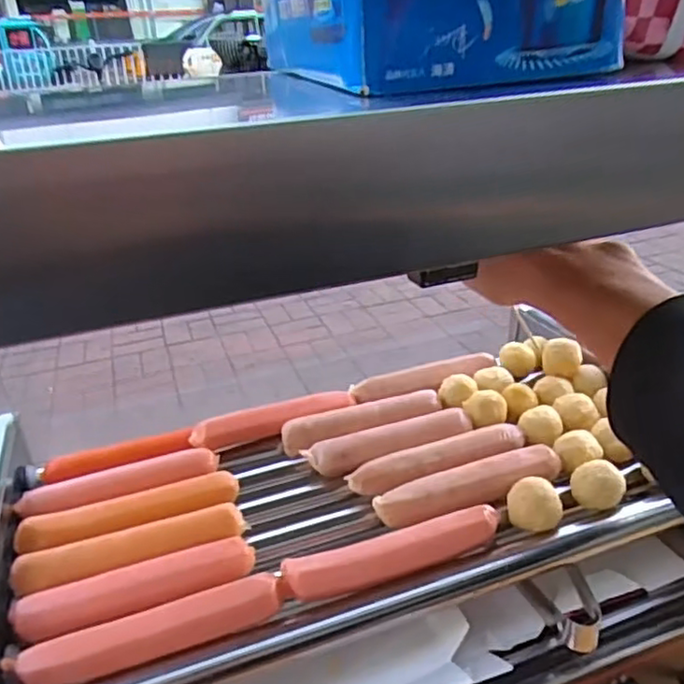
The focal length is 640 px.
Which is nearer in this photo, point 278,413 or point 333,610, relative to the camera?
point 333,610

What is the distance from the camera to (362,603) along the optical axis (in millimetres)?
391

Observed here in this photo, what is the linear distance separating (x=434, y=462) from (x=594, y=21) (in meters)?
0.296

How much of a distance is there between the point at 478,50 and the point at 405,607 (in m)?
0.315

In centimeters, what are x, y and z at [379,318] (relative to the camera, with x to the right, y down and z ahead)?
(15.5, -9.8, 262.6)

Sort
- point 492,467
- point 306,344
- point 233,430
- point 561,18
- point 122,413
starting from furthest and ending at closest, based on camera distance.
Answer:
point 306,344, point 122,413, point 233,430, point 492,467, point 561,18

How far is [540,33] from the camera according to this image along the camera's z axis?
0.818 feet

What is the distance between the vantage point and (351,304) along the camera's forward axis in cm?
273.4

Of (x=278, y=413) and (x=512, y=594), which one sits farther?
(x=278, y=413)

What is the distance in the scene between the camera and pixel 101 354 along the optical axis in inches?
97.22

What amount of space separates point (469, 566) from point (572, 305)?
174 millimetres

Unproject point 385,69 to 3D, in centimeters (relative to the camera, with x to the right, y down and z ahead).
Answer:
(1.6, -10.3, 24.1)

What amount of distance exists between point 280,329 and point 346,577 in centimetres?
220.4

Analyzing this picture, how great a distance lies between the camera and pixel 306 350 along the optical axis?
2.355 meters

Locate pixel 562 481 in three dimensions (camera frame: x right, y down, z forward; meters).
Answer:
(0.156, 0.099, 0.453)

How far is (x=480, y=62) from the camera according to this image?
25.0 cm

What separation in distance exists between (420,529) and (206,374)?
1.919 m

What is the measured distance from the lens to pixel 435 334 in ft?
7.812

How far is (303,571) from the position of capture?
36.8 centimetres

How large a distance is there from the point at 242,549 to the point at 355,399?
19.1cm

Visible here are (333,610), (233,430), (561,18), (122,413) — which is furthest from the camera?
(122,413)

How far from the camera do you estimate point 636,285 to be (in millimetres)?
365

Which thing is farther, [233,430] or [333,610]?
[233,430]
